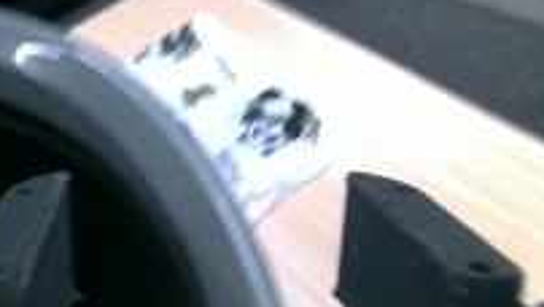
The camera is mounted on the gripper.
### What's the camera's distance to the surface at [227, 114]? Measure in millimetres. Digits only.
536

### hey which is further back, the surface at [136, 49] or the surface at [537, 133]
surface at [537, 133]

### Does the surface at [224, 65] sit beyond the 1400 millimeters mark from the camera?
no

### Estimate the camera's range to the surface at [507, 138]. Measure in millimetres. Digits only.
513

